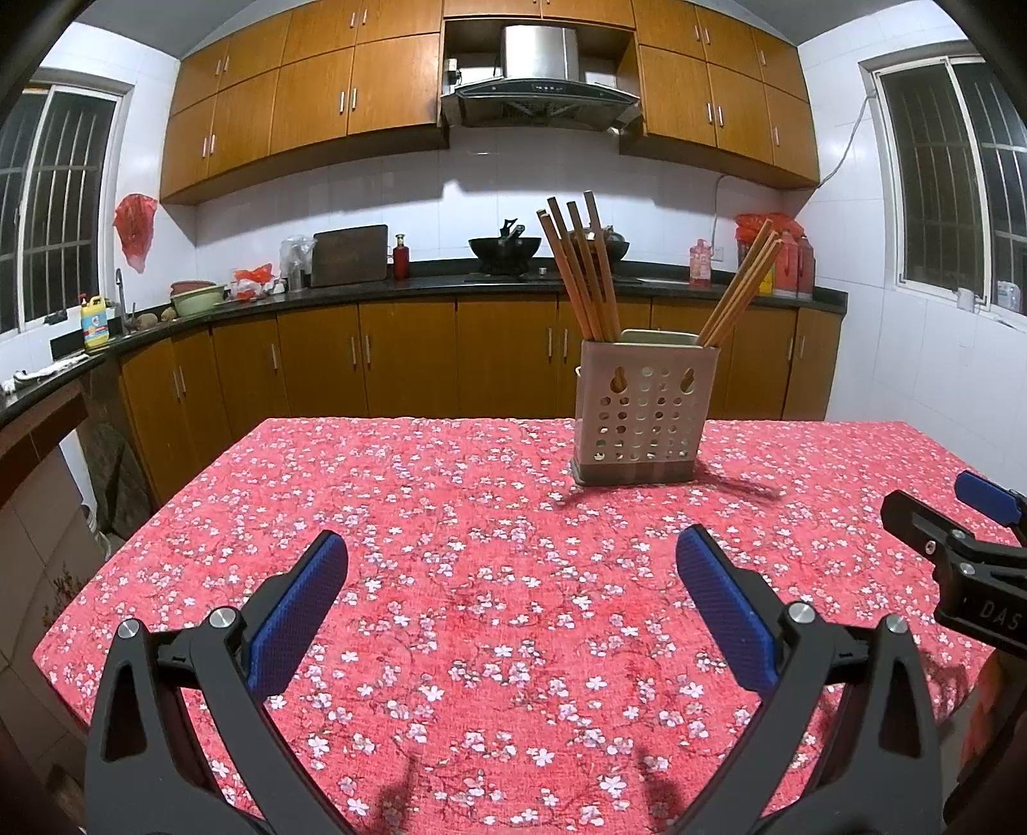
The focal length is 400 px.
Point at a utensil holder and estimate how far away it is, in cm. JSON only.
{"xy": [640, 419], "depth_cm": 35.6}
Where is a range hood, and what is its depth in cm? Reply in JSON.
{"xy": [540, 91], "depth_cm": 121.2}
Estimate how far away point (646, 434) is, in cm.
36.2
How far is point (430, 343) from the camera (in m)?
1.444
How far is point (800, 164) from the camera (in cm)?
135.7
